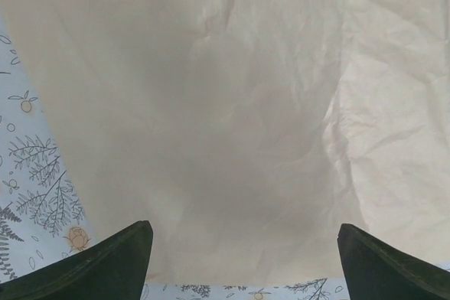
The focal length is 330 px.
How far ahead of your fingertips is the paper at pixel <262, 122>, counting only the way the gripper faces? around 9.0 cm
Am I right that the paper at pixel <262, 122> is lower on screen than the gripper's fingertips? no
